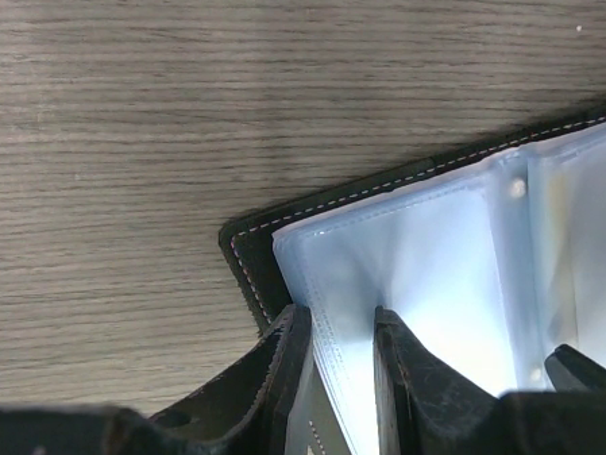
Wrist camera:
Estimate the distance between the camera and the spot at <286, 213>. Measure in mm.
Roughly 136 mm
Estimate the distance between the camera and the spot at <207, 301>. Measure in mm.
Roughly 148 mm
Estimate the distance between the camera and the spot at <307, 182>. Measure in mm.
Roughly 136 mm
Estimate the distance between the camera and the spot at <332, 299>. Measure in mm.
Roughly 145 mm
